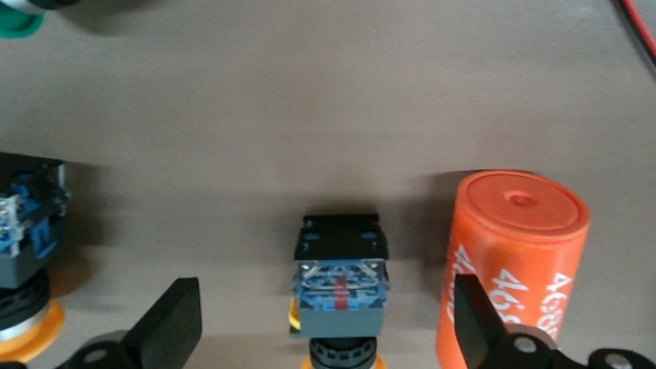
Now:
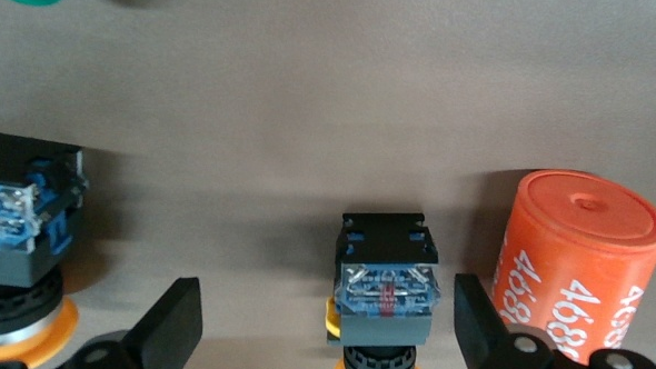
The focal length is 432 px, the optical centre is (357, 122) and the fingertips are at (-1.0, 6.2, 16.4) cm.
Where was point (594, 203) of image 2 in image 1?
[526, 199]
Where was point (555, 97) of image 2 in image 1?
[491, 102]
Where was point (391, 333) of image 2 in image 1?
[347, 325]
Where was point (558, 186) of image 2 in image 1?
[496, 184]
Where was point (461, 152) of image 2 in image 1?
[408, 156]
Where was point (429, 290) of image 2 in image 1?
[379, 283]
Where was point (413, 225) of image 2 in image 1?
[366, 224]
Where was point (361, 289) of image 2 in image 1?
[316, 284]
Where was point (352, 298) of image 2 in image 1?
[308, 292]
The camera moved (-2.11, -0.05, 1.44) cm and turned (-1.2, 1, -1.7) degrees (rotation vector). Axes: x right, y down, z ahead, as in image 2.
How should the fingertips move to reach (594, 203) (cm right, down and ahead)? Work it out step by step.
Same point in image 1: (526, 199)
Lens distortion: small
With the camera's turn undone = (526, 199) rotated by (1.2, -1, 1.7) degrees = (515, 194)
Disparity in x = 515 − 594 = -79 px
Pixels from centre = 515 − 357 = 158 px
Depth = (focal length × move right − pixels from centre × move ahead) / disparity = (432 × (-2.11) − 158 × 1.44) / (-79) = (-911.52 − 227.52) / (-79) = -1139.04 / (-79) = 14.4 cm
Right of the camera = (x − centre x) × depth / focal length = (594 − 357) × 14.4 / 432 = 7.9 cm
Down from the camera = (y − centre y) × depth / focal length = (203 − 122) × 14.4 / 432 = 2.7 cm
Offset = (right, down, depth) − fingertips = (7.9, 2.7, 14.4) − (-1.0, 6.2, 16.4) = (8.9, -3.5, -2.0) cm
Between the fingers? no
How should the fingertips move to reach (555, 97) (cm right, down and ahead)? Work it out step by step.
Same point in image 1: (491, 102)
Lens distortion: small
With the camera's turn undone = (491, 102) rotated by (1.2, -1, 1.7) degrees = (484, 97)
Disparity in x = 484 − 555 = -71 px
Pixels from centre = 484 − 357 = 127 px
Depth = (focal length × move right − pixels from centre × move ahead) / disparity = (432 × (-2.11) − 127 × 1.44) / (-71) = (-911.52 − 182.88) / (-71) = -1094.4 / (-71) = 15.4 cm
Right of the camera = (x − centre x) × depth / focal length = (555 − 357) × 15.4 / 432 = 7.1 cm
Down from the camera = (y − centre y) × depth / focal length = (97 − 122) × 15.4 / 432 = -0.9 cm
Offset = (right, down, depth) − fingertips = (7.1, -0.9, 15.4) − (-1.0, 6.2, 16.4) = (8.1, -7.1, -1.0) cm
Between the fingers? no
